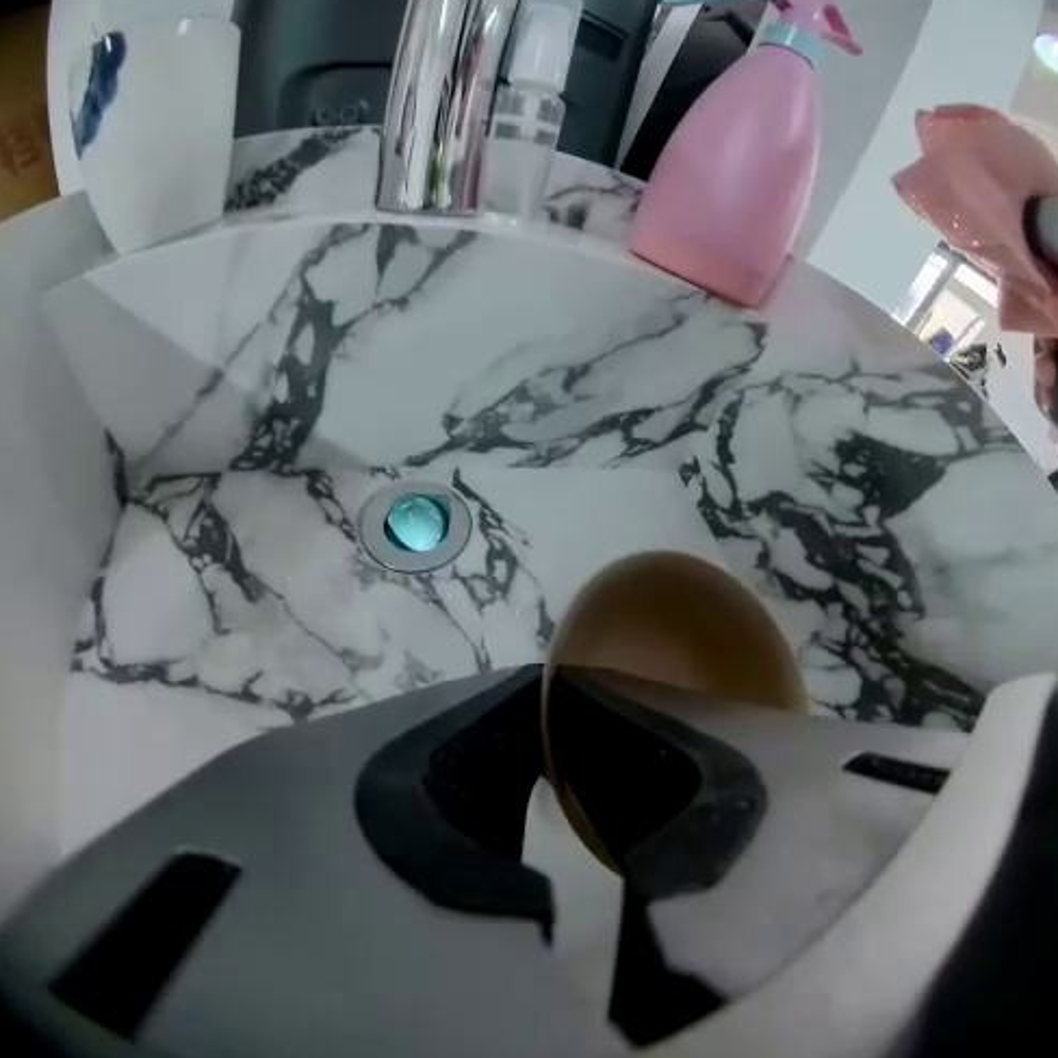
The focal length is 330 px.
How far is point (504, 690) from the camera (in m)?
0.087
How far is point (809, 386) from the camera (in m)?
0.144
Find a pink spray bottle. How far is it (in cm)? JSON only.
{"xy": [727, 239], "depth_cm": 11.8}
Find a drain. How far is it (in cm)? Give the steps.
Pixel: (417, 525)
Opposite edges: (358, 526), (471, 526)
Size in the image = 471 − 358 = 113 px
Physical size ≈ 6.1 cm
Depth = focal length × physical size ÷ size in the image = 330 × 6.1 ÷ 113 = 17.8 cm
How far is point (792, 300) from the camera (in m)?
0.141
